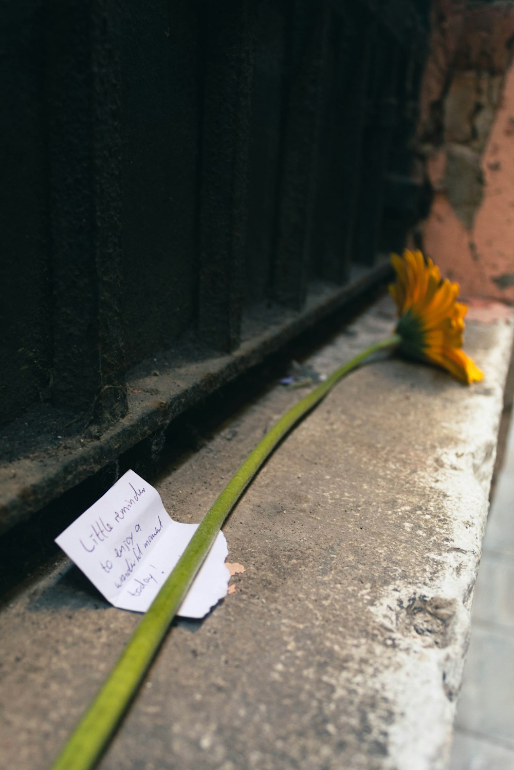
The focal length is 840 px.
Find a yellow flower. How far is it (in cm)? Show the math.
Pixel: (430, 316)
Endpoints: (403, 253), (467, 384)
Apparent size = sqrt((467 - 403)^2 + (384 - 253)^2) = 146 px
True size ≈ 8.7 cm
Distance = focal length * true size / apparent size = 840 * 8.7 / 146 = 50.1 cm
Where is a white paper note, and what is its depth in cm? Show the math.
Pixel: (140, 549)
Endpoints: (78, 517), (223, 595)
Apparent size = sqrt((223 - 78)^2 + (595 - 517)^2) = 165 px
True size ≈ 6.0 cm
Distance = focal length * true size / apparent size = 840 * 6.0 / 165 = 30.5 cm
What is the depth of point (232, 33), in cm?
36.3
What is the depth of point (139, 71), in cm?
33.8
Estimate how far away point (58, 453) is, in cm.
30.1
